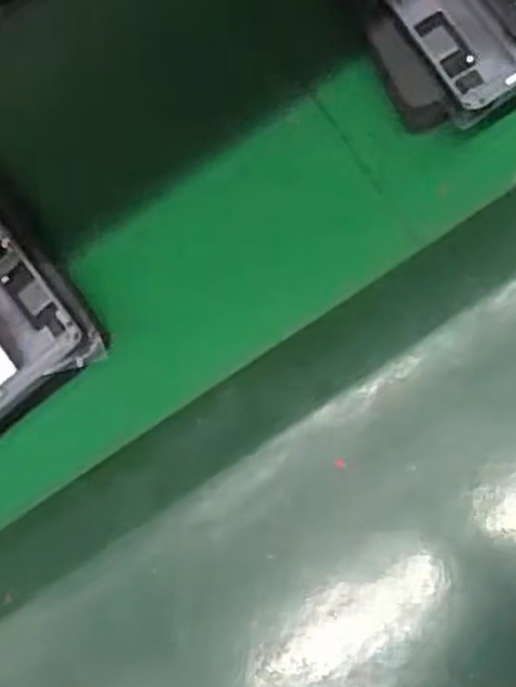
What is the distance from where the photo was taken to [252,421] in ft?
1.21

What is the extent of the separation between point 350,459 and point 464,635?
0.11 metres

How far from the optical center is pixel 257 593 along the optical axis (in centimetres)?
35.8

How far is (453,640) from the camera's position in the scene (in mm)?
336

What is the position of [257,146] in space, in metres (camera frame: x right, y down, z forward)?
(0.004, -0.107, 0.434)

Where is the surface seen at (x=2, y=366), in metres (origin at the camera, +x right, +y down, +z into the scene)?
(-0.136, 0.018, 0.417)

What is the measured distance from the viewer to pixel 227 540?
0.36m

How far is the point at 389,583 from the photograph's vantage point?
0.35 meters

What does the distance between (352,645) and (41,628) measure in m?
0.16

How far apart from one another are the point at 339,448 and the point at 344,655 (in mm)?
108

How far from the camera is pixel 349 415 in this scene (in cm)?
36.3

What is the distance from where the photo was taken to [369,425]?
36.1 cm

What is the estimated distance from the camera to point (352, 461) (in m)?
0.36

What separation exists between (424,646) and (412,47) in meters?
0.31

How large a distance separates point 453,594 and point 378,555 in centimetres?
4.3

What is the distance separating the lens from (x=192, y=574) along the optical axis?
0.36 metres

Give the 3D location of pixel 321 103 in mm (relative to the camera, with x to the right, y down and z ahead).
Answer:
(40, -131, 430)
